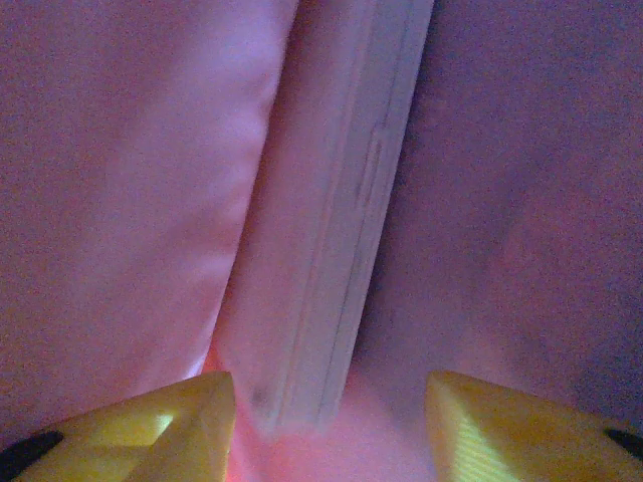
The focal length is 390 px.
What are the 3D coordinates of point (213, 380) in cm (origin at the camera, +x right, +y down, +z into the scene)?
(-2.3, 2.9, 8.4)

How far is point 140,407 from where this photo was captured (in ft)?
0.24

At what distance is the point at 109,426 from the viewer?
0.07 metres

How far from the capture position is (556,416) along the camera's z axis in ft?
0.22

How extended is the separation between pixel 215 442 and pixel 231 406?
0.01 meters

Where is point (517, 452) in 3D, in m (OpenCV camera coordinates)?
(0.028, 0.030, 0.057)

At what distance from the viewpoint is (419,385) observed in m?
0.11

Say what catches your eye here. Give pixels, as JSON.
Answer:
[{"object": "pale pink pencil case", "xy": [332, 231]}]

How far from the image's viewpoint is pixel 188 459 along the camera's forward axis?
65 millimetres

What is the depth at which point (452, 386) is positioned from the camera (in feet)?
0.26

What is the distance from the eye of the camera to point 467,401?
0.07 m

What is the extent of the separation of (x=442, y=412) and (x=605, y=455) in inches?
1.12

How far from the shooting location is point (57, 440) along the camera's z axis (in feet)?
0.20

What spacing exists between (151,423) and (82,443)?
1.2 cm

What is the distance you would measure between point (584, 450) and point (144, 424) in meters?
0.07
